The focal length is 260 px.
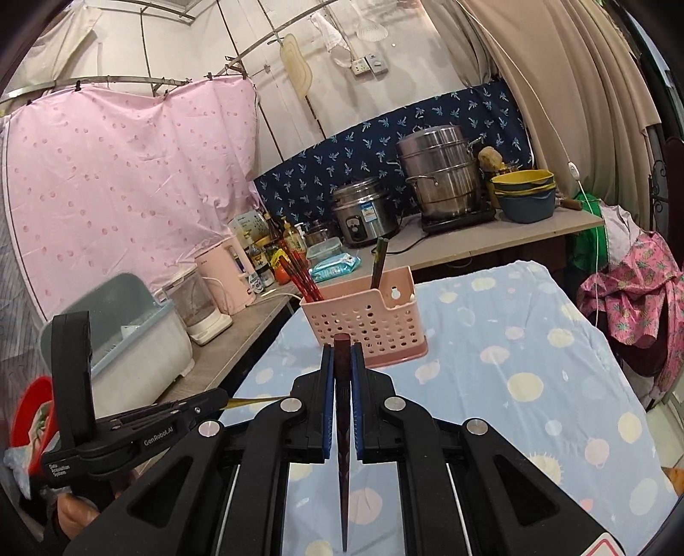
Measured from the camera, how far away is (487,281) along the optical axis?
0.55m

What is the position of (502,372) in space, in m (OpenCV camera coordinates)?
(0.230, 0.123, 0.320)

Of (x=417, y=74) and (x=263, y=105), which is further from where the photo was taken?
(x=263, y=105)

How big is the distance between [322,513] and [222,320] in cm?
66.5

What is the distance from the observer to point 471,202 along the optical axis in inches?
32.97

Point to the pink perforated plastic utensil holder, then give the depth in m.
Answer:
(368, 325), 0.423 m

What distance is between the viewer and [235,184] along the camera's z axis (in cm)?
122.7

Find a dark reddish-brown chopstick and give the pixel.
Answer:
(342, 428)

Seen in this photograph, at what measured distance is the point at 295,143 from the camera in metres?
1.33

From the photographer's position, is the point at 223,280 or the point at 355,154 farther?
the point at 355,154

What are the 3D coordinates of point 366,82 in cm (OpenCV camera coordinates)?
(11.8, -107.1, 107.6)

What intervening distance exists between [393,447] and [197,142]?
4.628 ft

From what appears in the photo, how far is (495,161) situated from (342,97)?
0.85 m

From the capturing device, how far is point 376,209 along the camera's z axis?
1.03 m

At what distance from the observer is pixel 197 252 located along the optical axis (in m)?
0.98

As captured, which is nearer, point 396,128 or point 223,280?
point 223,280

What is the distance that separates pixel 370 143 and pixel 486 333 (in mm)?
1063

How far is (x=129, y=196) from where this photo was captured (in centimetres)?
67.5

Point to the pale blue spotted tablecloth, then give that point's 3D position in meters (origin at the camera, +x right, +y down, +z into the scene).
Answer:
[535, 385], at (0.259, 0.133, 0.273)

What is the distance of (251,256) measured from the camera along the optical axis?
1.19 metres
